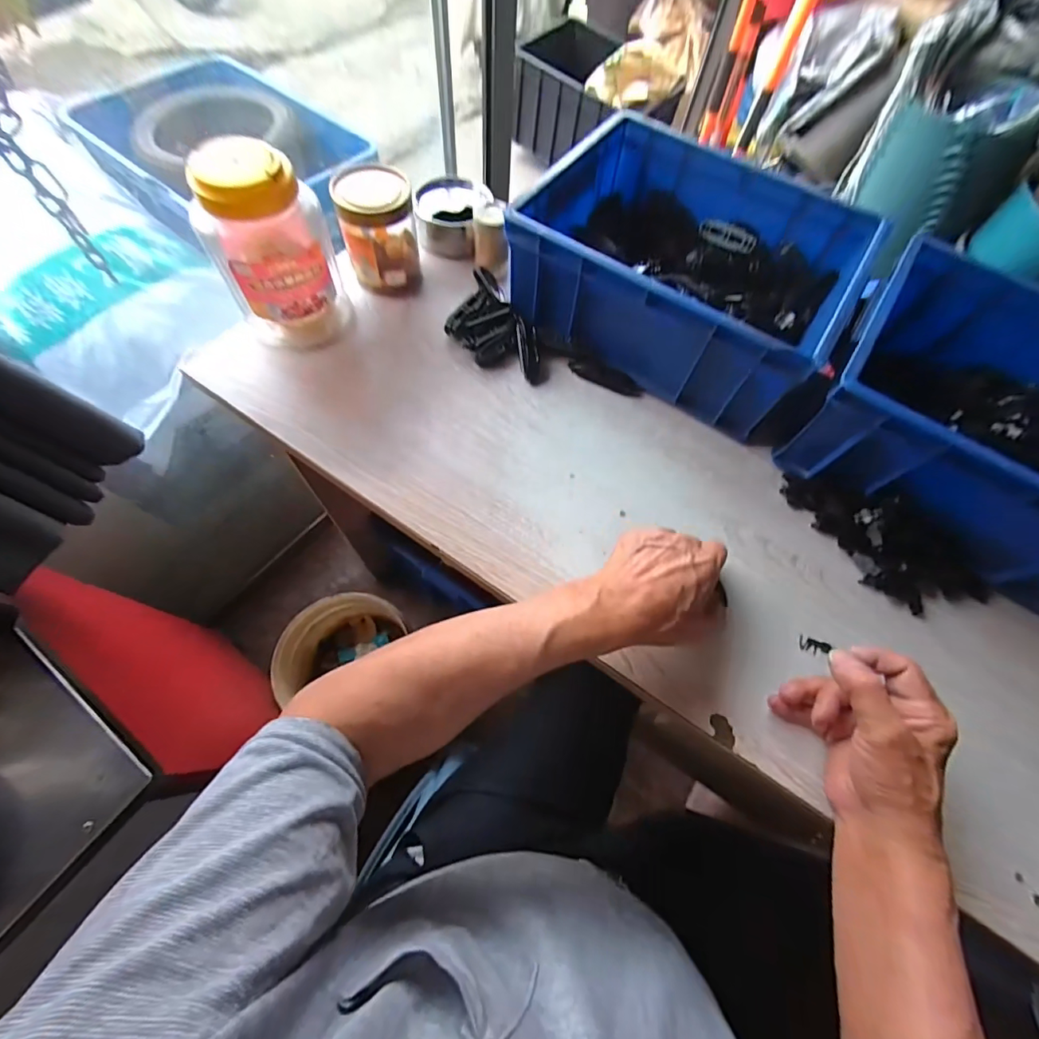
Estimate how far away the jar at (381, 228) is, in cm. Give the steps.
Endpoints: (366, 163), (388, 295)
Real size ≈ 15.7 cm
Size in pixels = √((388 - 366)² + (295 - 163)²) = 134 px
Focal length ≈ 450 px
Distance = focal length × real size / size in pixels = 450 × 15.7 / 134 = 52.7 cm
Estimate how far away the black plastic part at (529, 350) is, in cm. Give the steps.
Endpoints: (521, 317), (535, 386)
Real size ≈ 8.2 cm
Size in pixels = √((535 - 521)² + (386 - 317)²) = 70 px
Distance = focal length × real size / size in pixels = 450 × 8.2 / 70 = 52.7 cm
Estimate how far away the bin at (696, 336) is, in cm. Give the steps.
Endpoints: (514, 203), (828, 361)
Real size ≈ 40.3 cm
Size in pixels = √((828 - 514)² + (361 - 203)²) = 352 px
Distance = focal length × real size / size in pixels = 450 × 40.3 / 352 = 51.5 cm
